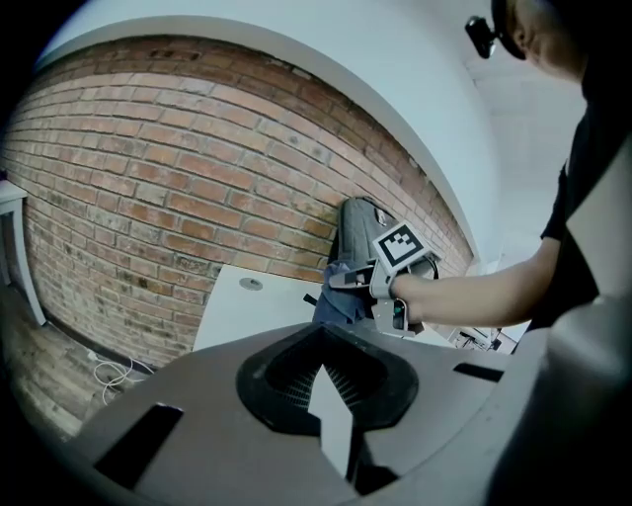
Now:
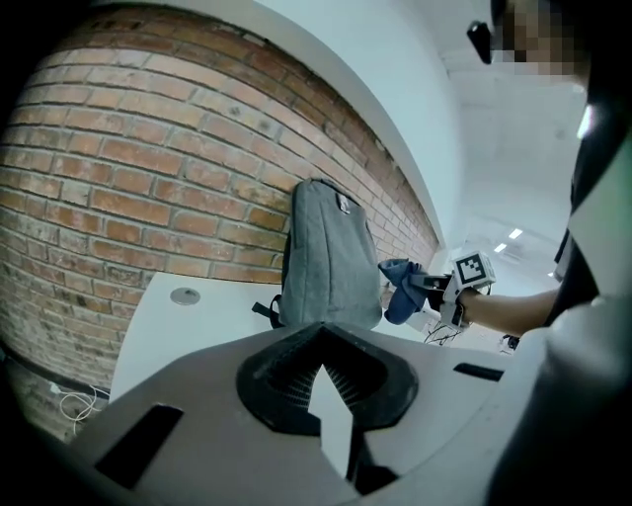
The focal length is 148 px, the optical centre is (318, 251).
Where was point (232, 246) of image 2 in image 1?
[289, 248]
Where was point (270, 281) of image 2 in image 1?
[314, 279]
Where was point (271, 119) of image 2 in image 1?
[322, 146]
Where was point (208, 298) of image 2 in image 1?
[268, 288]
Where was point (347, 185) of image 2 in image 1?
[384, 200]
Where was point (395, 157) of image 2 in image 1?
[427, 173]
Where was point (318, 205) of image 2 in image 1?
[361, 218]
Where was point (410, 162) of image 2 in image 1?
[441, 178]
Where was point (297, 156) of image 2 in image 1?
[343, 177]
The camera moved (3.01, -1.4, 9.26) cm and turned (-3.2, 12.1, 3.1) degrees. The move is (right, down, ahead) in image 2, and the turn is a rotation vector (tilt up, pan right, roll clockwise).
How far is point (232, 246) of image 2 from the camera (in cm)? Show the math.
Match in image 1: (289, 248)
Lens distortion: too large to triangulate
Estimated depth ~ 37.2 cm
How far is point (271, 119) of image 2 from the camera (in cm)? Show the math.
Match in image 1: (322, 146)
Lens distortion: too large to triangulate
Estimated depth ~ 30.9 cm
